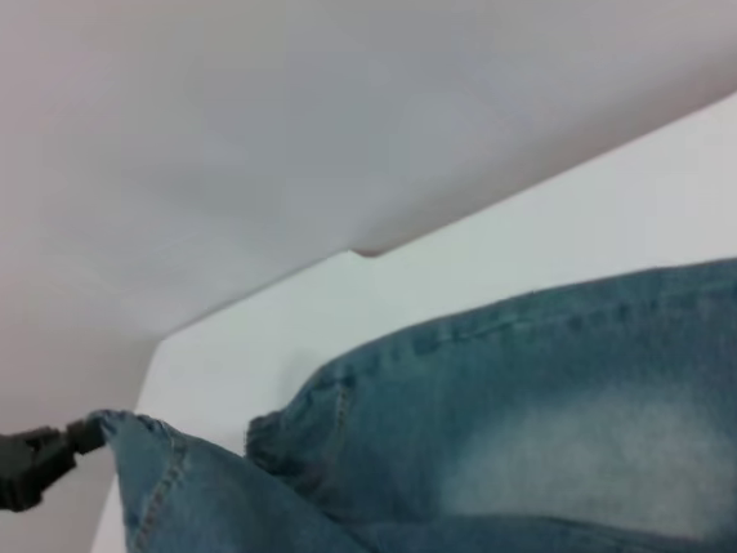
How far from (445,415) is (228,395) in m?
0.315

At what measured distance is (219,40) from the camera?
0.424 metres

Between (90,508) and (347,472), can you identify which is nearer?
(347,472)

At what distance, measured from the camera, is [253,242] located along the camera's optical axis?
0.653 meters

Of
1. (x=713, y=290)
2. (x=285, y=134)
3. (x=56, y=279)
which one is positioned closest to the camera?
(x=713, y=290)

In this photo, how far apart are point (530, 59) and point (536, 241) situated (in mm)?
113

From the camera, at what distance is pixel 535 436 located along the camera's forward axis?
1.337 ft

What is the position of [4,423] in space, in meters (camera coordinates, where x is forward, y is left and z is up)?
(0.946, 0.435, -0.176)

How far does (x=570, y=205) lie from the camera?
469 mm

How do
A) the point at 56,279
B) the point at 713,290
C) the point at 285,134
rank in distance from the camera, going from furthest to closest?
the point at 56,279 > the point at 285,134 > the point at 713,290

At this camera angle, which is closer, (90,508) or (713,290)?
(713,290)

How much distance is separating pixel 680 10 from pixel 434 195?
0.716 feet

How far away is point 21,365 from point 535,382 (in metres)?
0.750

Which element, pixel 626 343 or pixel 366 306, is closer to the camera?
pixel 626 343

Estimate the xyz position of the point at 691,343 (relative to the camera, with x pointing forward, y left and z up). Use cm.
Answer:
(36.2, -14.9, -3.1)

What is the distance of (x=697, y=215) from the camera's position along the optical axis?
1.286 feet

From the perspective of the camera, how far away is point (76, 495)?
0.913 metres

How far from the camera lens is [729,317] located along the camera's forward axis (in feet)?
1.153

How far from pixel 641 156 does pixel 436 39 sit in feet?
0.441

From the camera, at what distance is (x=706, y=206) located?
0.391m

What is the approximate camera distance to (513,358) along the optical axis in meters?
0.446

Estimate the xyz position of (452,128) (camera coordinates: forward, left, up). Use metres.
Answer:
(0.483, -0.052, 0.092)

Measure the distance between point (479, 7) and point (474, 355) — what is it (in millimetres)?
200
